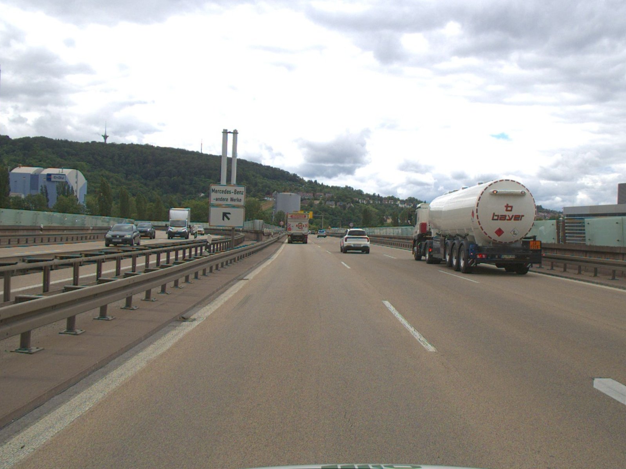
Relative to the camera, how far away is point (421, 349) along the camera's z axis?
8384 mm

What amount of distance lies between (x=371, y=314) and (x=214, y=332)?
3435mm

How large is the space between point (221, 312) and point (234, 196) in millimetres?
17410

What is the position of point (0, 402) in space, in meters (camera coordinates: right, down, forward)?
(-2.58, 1.33, 5.35)

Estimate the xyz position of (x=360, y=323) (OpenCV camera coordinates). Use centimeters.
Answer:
(82, 145, 1079)

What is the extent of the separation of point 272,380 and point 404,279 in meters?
13.9

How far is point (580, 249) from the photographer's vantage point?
25514 mm

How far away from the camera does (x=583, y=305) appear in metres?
13.7

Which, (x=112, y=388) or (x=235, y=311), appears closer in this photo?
(x=112, y=388)

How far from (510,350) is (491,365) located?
3.61 feet

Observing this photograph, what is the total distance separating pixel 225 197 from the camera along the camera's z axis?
28.9 meters

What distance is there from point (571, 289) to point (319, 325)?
9.93 metres

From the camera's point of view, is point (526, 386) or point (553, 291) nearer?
point (526, 386)

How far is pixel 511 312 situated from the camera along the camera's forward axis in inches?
482

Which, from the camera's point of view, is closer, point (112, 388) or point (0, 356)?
point (112, 388)

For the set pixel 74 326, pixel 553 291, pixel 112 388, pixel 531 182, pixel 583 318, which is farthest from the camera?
pixel 531 182

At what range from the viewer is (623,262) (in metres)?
19.3

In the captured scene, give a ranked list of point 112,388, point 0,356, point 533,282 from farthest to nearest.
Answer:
point 533,282 > point 0,356 > point 112,388

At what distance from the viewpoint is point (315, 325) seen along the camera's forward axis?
34.3ft

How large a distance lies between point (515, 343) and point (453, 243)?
17250 millimetres

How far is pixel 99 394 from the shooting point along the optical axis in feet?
19.6

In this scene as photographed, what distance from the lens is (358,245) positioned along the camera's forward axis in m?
43.1

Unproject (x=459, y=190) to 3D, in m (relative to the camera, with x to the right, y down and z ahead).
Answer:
(6.78, -1.97, 29.06)
